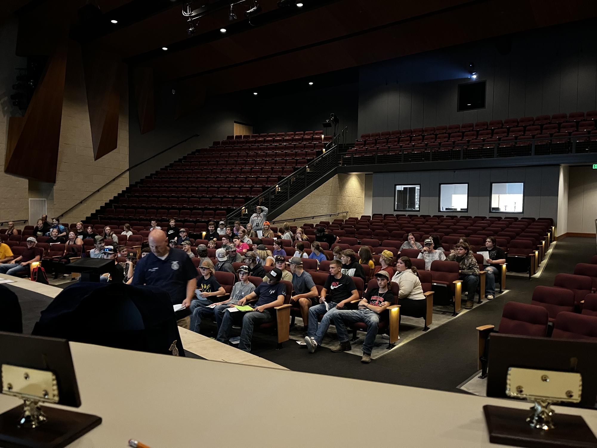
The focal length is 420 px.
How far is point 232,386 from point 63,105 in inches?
672

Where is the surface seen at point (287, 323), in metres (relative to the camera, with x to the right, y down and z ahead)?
(-0.13, 1.24, 5.24)

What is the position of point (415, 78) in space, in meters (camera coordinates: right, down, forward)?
(5.42, -6.77, 19.64)

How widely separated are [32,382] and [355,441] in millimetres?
896

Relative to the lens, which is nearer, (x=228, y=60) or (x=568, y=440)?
(x=568, y=440)

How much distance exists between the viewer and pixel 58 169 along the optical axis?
15.6 metres

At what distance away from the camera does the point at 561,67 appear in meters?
16.6

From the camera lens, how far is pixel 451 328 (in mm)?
5844

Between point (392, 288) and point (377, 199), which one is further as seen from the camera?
point (377, 199)

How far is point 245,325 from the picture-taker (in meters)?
4.98

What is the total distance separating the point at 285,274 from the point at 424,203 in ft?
38.8

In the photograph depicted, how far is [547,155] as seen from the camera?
44.4 feet

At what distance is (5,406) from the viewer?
4.44ft

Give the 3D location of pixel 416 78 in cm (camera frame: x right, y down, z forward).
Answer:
(547, -676, 1962)

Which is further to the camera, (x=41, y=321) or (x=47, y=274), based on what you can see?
(x=47, y=274)

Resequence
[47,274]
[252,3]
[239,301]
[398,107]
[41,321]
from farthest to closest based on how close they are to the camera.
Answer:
[398,107] → [252,3] → [47,274] → [239,301] → [41,321]

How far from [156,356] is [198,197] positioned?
14.6m

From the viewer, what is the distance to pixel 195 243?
36.4 ft

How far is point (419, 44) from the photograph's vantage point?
15867mm

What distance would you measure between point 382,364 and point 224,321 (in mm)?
1937

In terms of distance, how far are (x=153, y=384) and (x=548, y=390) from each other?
123 cm

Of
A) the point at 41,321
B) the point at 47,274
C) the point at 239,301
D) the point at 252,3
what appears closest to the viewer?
the point at 41,321

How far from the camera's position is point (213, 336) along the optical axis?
218 inches
